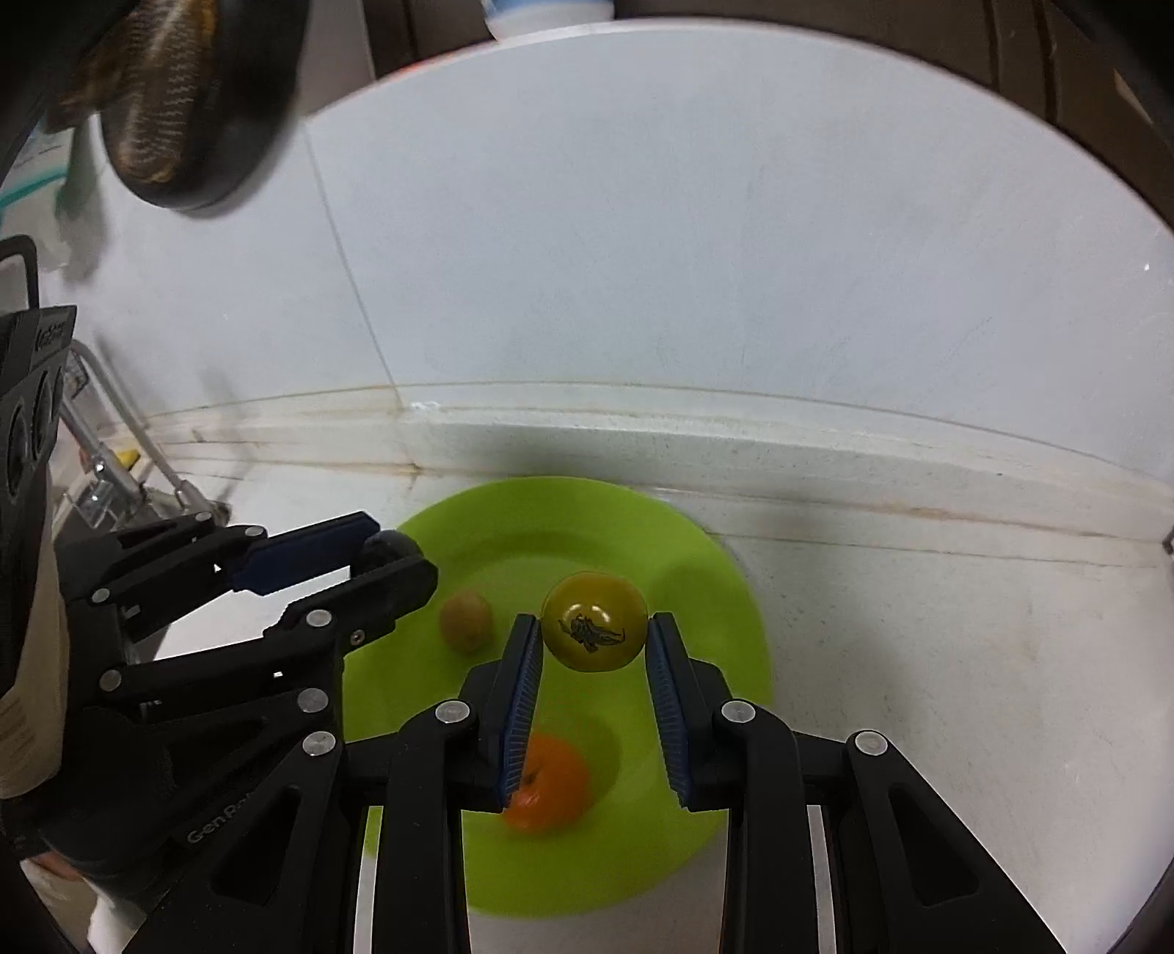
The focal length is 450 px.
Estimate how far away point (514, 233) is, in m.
0.178
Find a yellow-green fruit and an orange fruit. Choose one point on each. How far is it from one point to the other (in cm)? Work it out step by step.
Yellow-green fruit: pixel (593, 614), depth: about 11.3 cm
Orange fruit: pixel (552, 796), depth: about 13.0 cm
Difference in the image plane: about 7.3 cm
Depth difference = 13.0 - 11.3 = 1.7 cm
Distance = sqrt(difference in the image plane^2 + depth difference^2) = sqrt(7.3^2 + 1.7^2) = 7.5 cm
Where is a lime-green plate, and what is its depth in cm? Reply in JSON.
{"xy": [511, 538], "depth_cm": 23.8}
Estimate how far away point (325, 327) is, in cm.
23.6
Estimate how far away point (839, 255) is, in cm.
15.2
